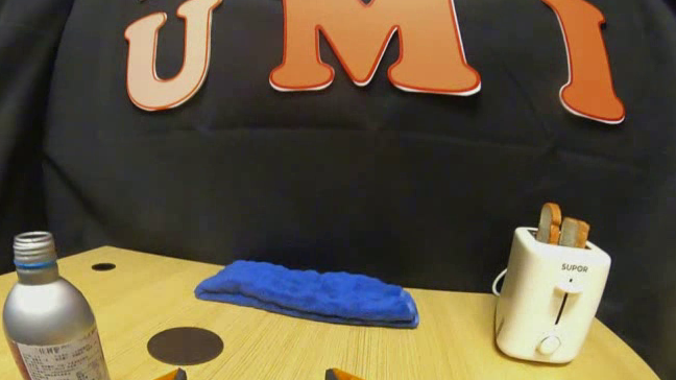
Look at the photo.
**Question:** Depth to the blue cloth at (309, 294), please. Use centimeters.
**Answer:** 52.1 centimeters

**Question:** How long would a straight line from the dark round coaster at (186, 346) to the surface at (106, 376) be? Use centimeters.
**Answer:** 23.6 centimeters

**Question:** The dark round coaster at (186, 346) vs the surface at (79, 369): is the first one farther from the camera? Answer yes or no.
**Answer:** yes

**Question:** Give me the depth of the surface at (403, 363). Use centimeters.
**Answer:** 37.4 centimeters

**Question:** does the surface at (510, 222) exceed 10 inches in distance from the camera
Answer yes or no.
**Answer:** yes

